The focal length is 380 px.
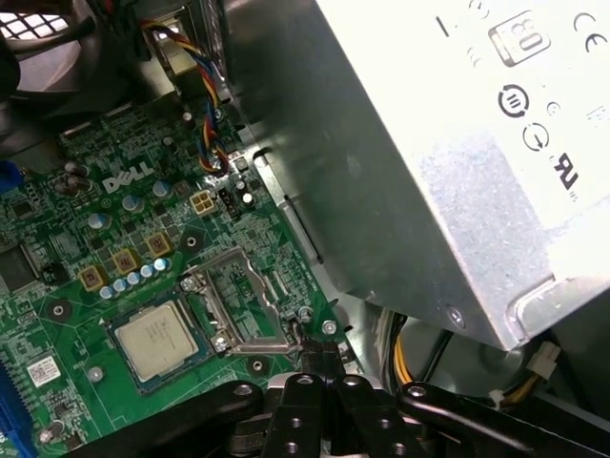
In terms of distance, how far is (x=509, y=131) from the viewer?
0.239 feet

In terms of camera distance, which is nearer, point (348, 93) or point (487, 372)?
point (348, 93)

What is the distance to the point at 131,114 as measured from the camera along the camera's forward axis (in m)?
0.204

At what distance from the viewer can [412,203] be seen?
0.076 meters

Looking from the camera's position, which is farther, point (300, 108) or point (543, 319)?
point (300, 108)

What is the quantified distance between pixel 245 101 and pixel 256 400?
0.480 ft

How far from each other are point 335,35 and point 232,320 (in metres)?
0.161

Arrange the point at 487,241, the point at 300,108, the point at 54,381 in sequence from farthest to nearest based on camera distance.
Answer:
the point at 54,381 → the point at 300,108 → the point at 487,241

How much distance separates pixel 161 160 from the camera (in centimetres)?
20.3

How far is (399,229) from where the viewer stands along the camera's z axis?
0.088m

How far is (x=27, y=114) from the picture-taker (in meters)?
0.144

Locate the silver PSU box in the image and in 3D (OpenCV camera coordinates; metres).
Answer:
(400, 162), at (0.019, -0.014, 0.072)

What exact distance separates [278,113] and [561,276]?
4.10 inches

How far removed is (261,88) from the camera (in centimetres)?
14.6

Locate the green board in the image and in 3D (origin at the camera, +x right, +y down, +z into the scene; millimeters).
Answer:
(125, 211), at (-94, -13, 200)

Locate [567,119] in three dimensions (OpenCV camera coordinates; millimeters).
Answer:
(53, -23, 74)

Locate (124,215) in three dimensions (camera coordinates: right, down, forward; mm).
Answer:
(-95, -11, 200)

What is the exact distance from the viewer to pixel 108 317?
195mm

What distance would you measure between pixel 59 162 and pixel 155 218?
55 millimetres
